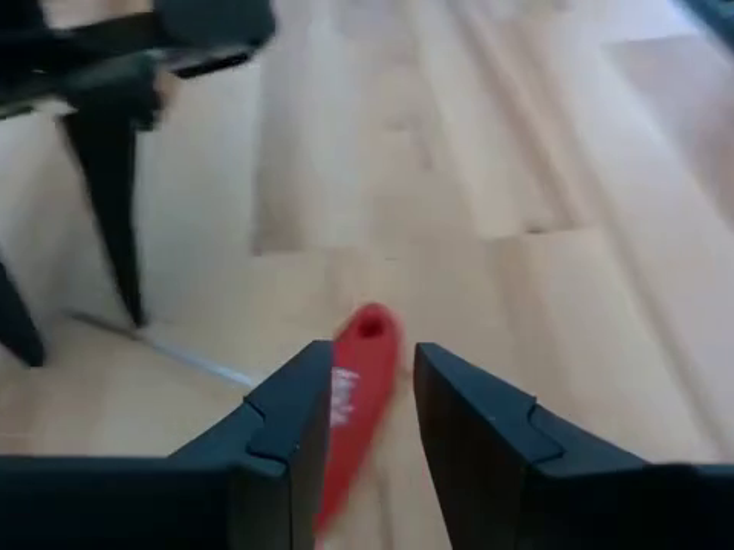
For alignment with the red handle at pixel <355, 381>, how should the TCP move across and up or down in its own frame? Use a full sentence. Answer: The alignment correction needed for the red handle at pixel <355, 381> in the gripper's frame is 3 mm left and 21 mm down.
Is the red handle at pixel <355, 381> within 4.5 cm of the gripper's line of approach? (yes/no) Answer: yes
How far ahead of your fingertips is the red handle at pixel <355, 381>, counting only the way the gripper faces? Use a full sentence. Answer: Ignoring sideways offset, the red handle at pixel <355, 381> is ahead of the fingertips along the tool axis by 28 mm.
